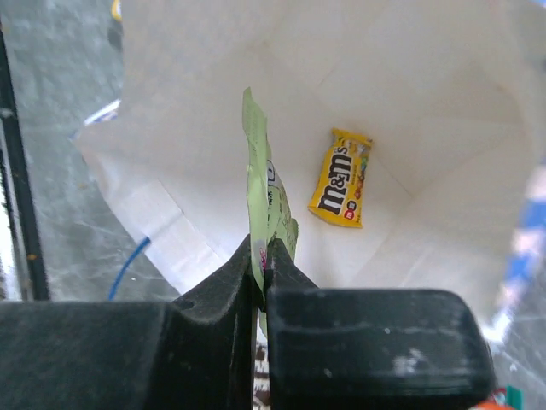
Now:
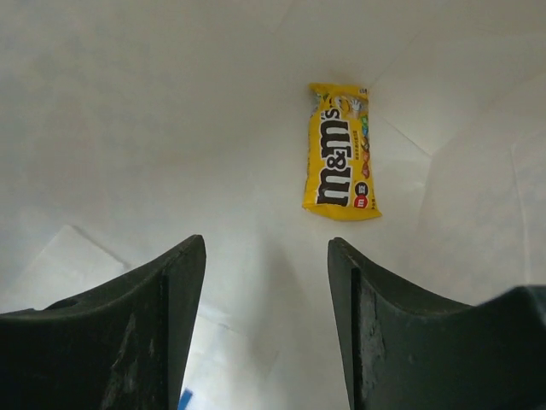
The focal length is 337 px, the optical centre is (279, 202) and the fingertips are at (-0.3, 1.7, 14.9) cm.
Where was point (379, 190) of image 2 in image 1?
[365, 212]
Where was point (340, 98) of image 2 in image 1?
[351, 141]
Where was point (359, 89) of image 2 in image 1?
[366, 138]
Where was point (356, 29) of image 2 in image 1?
[369, 98]
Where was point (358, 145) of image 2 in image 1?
[356, 175]
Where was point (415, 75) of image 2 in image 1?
[408, 137]
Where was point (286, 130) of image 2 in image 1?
[310, 155]
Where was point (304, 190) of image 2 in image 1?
[311, 197]
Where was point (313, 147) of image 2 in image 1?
[324, 170]
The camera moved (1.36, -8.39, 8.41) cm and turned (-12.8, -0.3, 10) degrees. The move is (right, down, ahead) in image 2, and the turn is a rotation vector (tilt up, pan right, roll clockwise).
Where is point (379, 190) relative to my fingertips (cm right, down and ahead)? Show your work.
Match in image 1: (365, 212)
Lens distortion: small
Without the rotation = (365, 212) rotated by (12.8, 0.3, -10) degrees = (363, 120)
Parallax in y = 120 - 190 = -70 px
Pixels from centre = 120 - 202 = -82 px
Depth = (focal length * move down - pixels from centre * move ahead) / parallax = (337 * (-8.39) - (-82) * 8.41) / (-70) = (-2827.43 - (-689.62)) / (-70) = -2137.81 / (-70) = 30.5 cm
Right of the camera = (x - centre x) * depth / focal length = (379 - 279) * 30.5 / 337 = 9.1 cm
Down from the camera = (y - centre y) * depth / focal length = (190 - 202) * 30.5 / 337 = -1.1 cm
From the fingertips = (right, down, depth) - fingertips = (9.1, -1.1, 30.5) - (-0.3, 1.7, 14.9) = (9.4, -2.8, 15.6) cm
Is that point where the fingertips would close? no
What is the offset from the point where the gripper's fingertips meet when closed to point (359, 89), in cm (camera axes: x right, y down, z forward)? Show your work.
Match in image 1: (366, 138)
Lens distortion: small
Without the rotation = (366, 138) rotated by (12.8, 0.3, -10) degrees = (354, 39)
Parallax in y = 39 - 89 = -50 px
Pixels from centre = 39 - 202 = -163 px
Depth = (focal length * move down - pixels from centre * move ahead) / parallax = (337 * (-8.39) - (-163) * 8.41) / (-50) = (-2827.43 - (-1370.83)) / (-50) = -1456.6 / (-50) = 29.1 cm
Right of the camera = (x - centre x) * depth / focal length = (359 - 279) * 29.1 / 337 = 6.9 cm
Down from the camera = (y - centre y) * depth / focal length = (89 - 202) * 29.1 / 337 = -9.8 cm
From the fingertips = (right, down, depth) - fingertips = (6.9, -9.8, 29.1) - (-0.3, 1.7, 14.9) = (7.2, -11.5, 14.2) cm
Is that point where the fingertips would close? no
